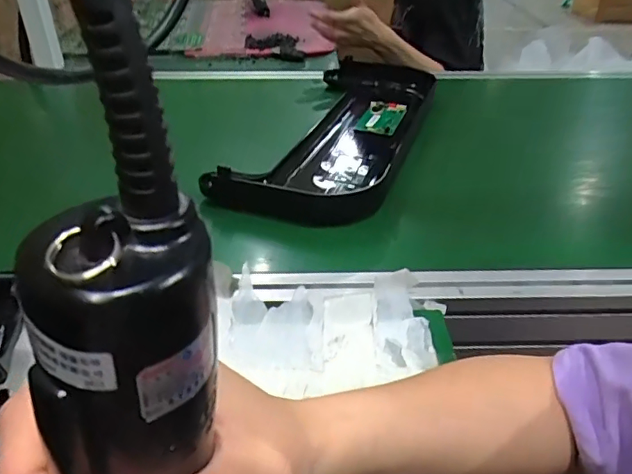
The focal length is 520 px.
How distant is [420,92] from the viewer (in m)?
0.903

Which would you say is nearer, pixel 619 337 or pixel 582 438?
pixel 582 438

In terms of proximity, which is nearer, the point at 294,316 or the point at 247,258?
the point at 294,316

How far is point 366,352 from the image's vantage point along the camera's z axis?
0.411 meters

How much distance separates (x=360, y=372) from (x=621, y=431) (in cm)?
17.4

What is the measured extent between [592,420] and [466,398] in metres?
0.076

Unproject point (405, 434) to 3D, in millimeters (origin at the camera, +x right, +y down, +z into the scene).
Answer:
(41, 90, 239)

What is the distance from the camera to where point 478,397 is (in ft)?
0.937

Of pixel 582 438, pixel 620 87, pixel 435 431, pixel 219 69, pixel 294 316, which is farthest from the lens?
pixel 219 69

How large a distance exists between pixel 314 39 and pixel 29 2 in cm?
53.7

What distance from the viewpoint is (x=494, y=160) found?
100.7 centimetres

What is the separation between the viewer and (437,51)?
1.302 metres

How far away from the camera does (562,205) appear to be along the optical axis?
3.344 feet

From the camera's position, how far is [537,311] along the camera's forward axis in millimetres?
485

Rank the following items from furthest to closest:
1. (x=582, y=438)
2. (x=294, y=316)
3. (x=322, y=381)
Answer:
(x=294, y=316) → (x=322, y=381) → (x=582, y=438)

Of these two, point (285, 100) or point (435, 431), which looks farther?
point (285, 100)

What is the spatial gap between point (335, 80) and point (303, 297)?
57.9cm

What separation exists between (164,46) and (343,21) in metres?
0.382

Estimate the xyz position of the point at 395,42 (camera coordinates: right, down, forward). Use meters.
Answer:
(0.159, -0.388, 1.042)

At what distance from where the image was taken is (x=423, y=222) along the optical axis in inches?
44.15

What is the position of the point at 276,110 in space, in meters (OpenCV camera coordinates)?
(-0.072, -0.231, 0.956)

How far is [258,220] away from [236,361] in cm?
22.5

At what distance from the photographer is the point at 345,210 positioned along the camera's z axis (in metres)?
0.569
